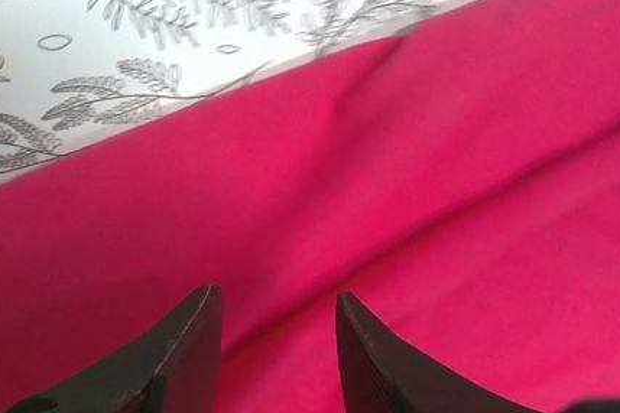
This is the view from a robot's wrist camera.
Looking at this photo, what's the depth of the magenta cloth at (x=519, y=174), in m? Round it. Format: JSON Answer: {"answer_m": 0.21}
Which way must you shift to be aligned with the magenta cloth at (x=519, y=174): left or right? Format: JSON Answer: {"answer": "right"}
